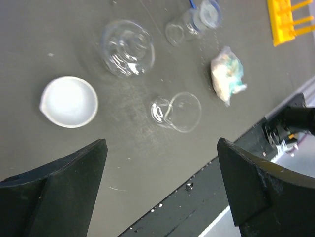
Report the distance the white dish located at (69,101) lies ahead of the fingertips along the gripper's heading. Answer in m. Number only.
0.094
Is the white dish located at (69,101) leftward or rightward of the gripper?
left
